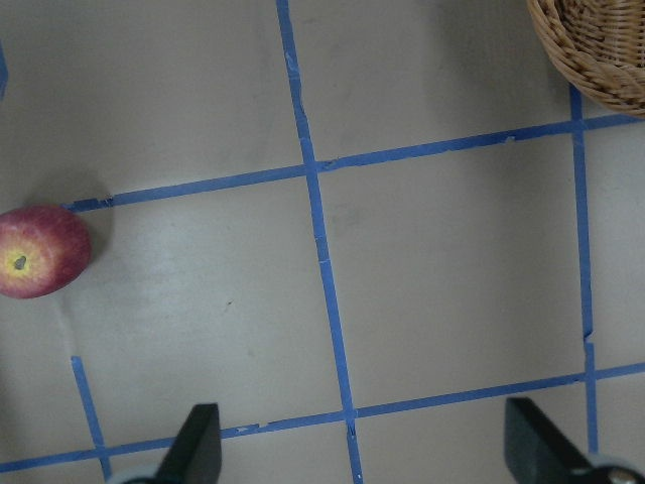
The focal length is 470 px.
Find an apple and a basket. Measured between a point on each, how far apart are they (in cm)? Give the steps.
Apple: at (45, 247), depth ≈ 35.9 cm
Basket: at (592, 37), depth ≈ 38.5 cm
Gap across the image ≈ 46.8 cm
Depth gap = 38.5 - 35.9 = 2.6 cm
Distance = √(gap across the image² + depth gap²) = √(46.8² + 2.6²) = 46.9 cm
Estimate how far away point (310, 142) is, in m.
0.406
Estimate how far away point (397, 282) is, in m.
0.432
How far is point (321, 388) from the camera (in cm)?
45.0
